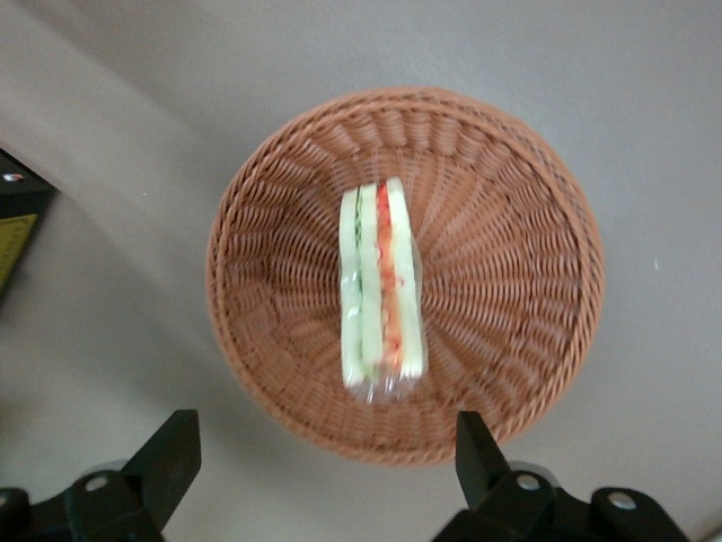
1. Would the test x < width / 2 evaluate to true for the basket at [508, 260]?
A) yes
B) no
B)
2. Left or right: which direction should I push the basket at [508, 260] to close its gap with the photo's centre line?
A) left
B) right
A)
